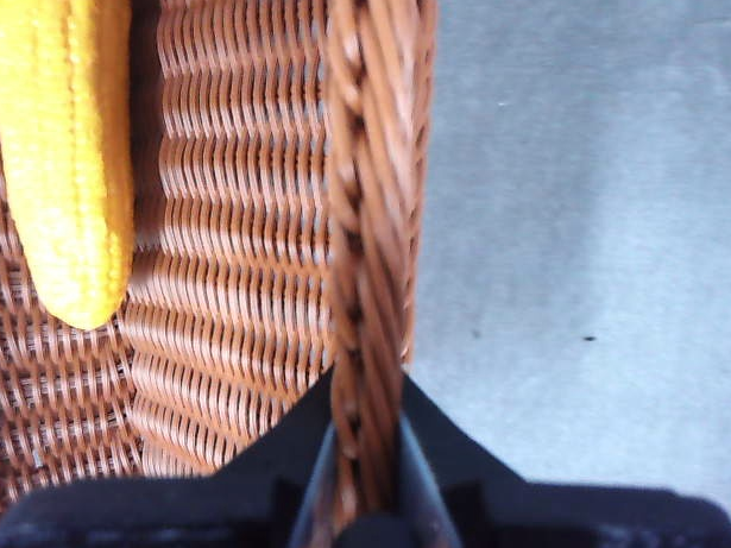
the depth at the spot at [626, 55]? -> It's about 10 inches away.
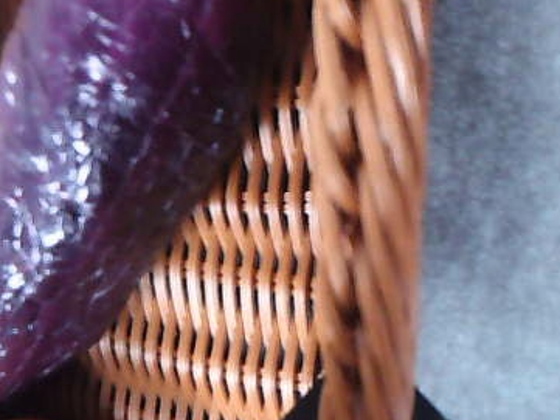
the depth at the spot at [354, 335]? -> It's about 4 inches away.
